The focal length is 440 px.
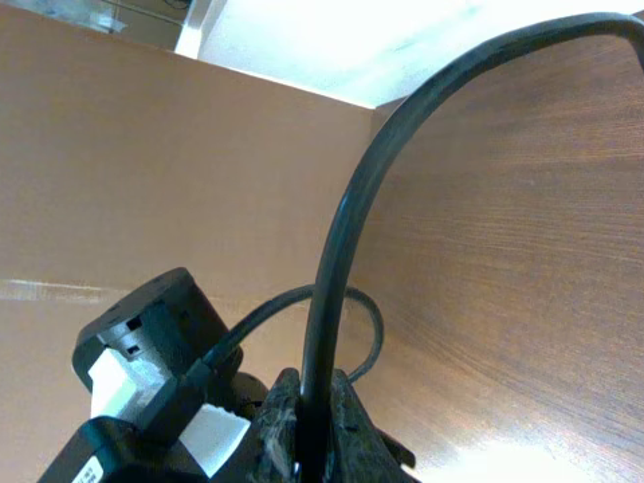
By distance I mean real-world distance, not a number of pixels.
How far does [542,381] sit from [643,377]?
0.334 feet

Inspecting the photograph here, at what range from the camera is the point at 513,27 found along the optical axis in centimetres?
51.2

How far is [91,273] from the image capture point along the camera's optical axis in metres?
0.694

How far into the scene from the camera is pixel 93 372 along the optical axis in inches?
8.13

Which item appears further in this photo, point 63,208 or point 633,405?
point 63,208

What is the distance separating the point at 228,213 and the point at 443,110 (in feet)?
1.315

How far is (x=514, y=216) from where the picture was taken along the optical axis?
1.768 feet

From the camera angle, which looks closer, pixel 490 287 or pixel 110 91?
pixel 490 287

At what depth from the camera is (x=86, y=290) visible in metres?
0.691

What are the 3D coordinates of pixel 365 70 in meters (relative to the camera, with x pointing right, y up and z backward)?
(0.071, 0.279, -0.708)

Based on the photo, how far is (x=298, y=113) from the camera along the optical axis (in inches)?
32.56

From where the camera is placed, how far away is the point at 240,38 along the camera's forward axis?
648 millimetres

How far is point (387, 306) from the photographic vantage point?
750mm

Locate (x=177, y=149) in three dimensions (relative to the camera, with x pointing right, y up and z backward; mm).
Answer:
(-247, 158, -739)

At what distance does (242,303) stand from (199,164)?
0.260 metres

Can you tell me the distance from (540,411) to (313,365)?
486mm

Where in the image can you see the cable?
(349, 215)

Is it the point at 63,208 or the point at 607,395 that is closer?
the point at 607,395
